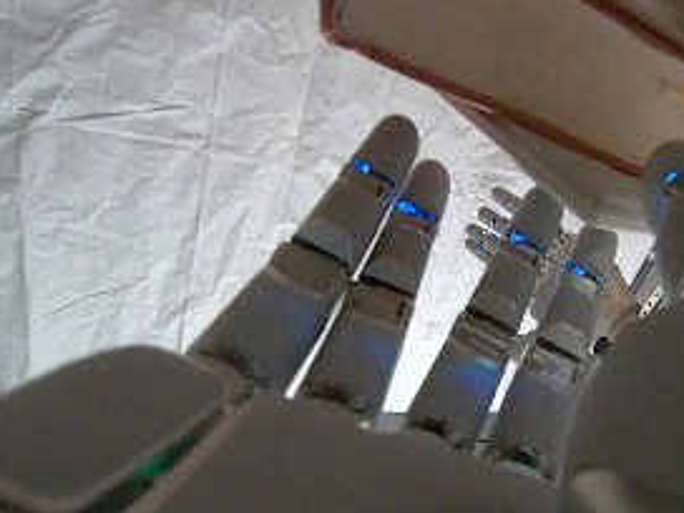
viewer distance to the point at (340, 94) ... 0.88 m
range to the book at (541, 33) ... 0.15 m
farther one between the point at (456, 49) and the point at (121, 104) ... the point at (121, 104)
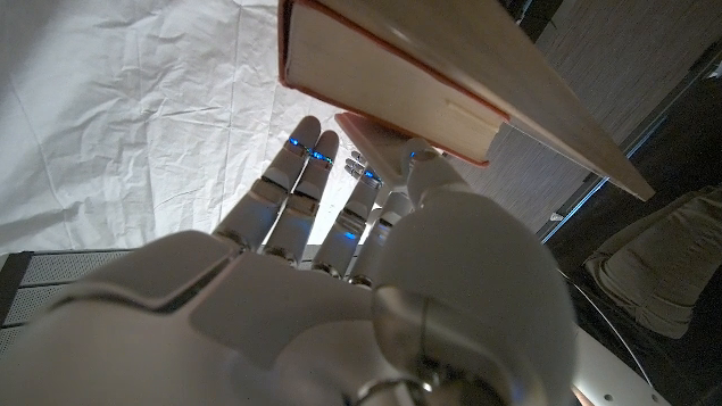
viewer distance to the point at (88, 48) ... 0.54 m
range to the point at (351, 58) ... 0.14 m
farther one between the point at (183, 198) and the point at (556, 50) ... the point at (556, 50)
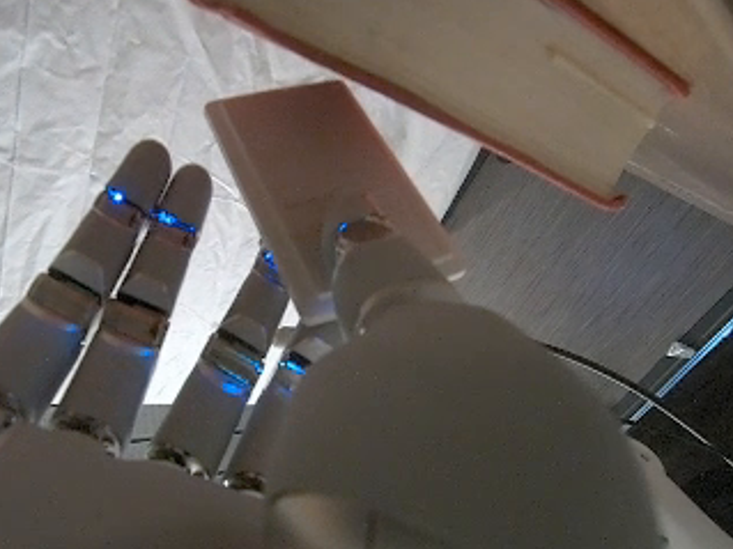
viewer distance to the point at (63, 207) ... 0.76 m
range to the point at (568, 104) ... 0.18 m
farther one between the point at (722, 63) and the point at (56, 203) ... the point at (56, 203)
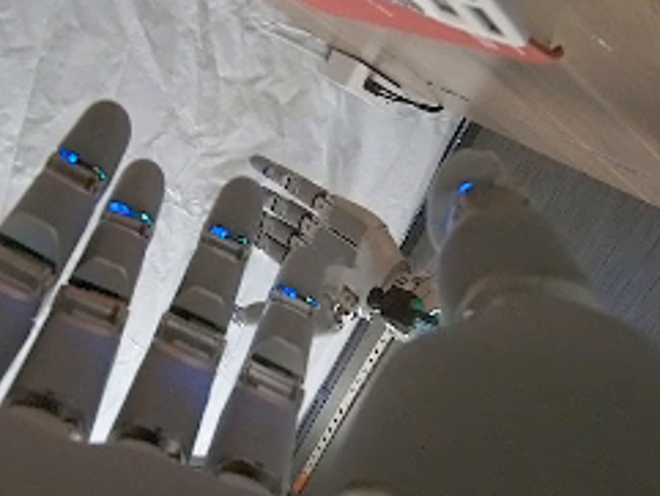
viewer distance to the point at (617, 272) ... 2.11 m
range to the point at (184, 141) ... 0.98 m
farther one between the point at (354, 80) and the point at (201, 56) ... the point at (354, 80)
